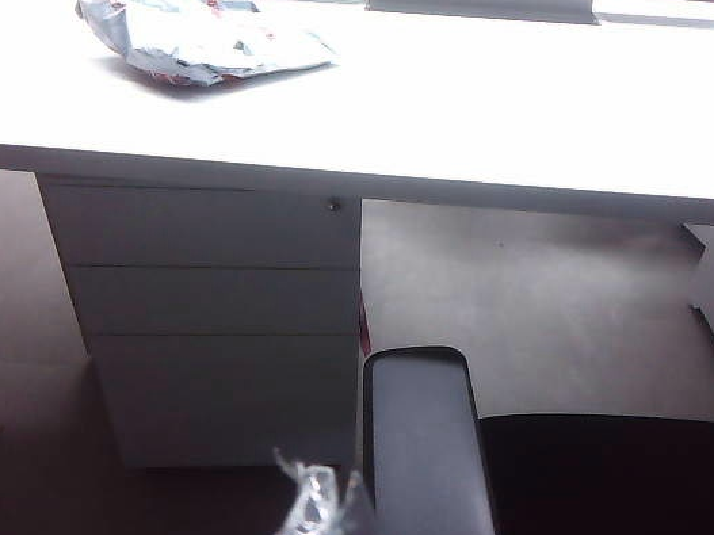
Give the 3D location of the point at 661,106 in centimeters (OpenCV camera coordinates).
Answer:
(35.7, -18.9, 69.8)

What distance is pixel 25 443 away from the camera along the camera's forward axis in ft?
4.331

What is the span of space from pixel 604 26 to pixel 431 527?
0.931m

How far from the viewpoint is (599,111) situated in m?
0.680

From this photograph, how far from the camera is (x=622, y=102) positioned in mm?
708

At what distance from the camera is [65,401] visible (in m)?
1.408

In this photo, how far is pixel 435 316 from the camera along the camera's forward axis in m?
1.717

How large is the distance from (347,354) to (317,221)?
0.275 m

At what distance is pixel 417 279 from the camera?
1.856 meters

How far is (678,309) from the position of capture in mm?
1769

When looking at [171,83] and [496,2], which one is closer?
[171,83]

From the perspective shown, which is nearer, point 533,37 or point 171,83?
point 171,83

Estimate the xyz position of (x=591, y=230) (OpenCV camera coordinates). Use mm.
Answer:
(822, -128, 2112)

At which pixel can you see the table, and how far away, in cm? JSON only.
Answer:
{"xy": [520, 87], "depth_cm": 74.8}

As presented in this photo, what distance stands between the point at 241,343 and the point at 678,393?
109.8 centimetres

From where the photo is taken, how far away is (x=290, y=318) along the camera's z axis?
41.04 inches

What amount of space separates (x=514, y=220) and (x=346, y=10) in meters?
1.280

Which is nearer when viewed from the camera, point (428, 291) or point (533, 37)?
point (533, 37)
